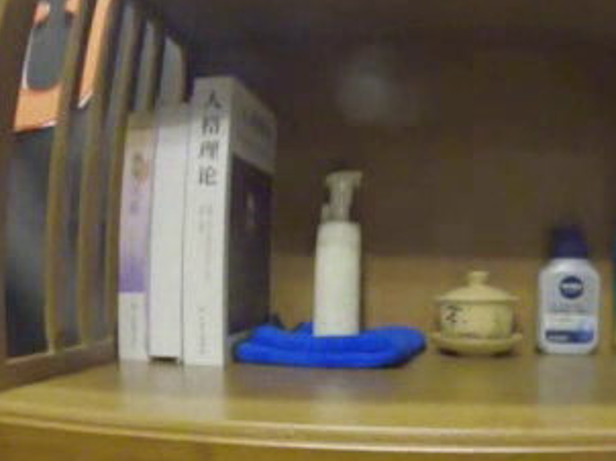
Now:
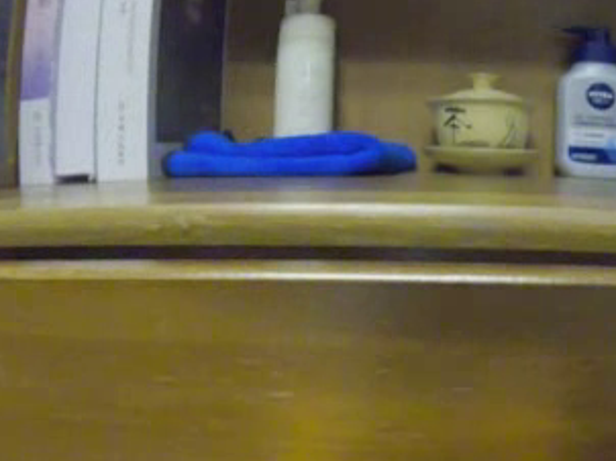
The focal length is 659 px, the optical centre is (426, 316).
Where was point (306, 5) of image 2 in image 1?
[338, 212]
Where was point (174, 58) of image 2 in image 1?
[238, 264]
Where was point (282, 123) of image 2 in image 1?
[320, 314]
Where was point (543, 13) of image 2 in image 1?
[529, 198]
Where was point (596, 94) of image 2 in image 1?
[568, 286]
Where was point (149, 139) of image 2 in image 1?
[223, 333]
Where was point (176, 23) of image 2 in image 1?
[239, 235]
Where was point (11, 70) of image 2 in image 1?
[108, 261]
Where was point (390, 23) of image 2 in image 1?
[405, 224]
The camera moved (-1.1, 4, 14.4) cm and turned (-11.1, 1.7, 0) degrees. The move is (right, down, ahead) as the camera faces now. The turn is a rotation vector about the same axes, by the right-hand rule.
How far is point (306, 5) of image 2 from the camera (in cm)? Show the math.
Match in image 1: (338, 212)
Lens distortion: too large to triangulate
Depth ~ 44.1 cm
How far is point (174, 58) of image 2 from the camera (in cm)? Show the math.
Match in image 1: (238, 264)
Lens distortion: too large to triangulate
Depth ~ 37.8 cm
